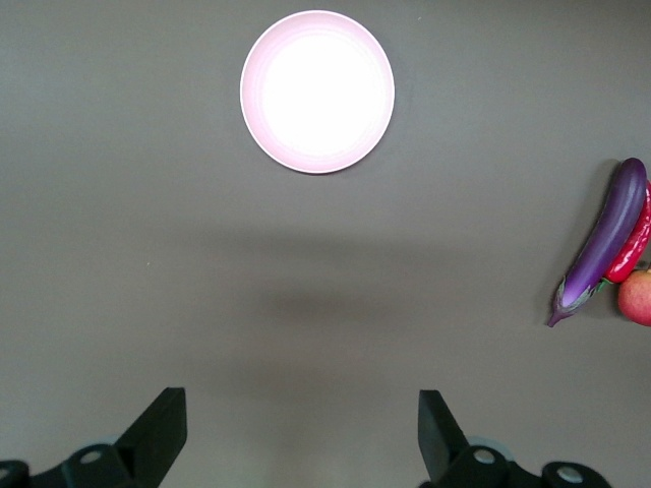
(1) Measured from the camera, what are the coordinates of the eggplant along x right, y down, z forward? Please use millimeters.
Solution: (391, -63, 515)
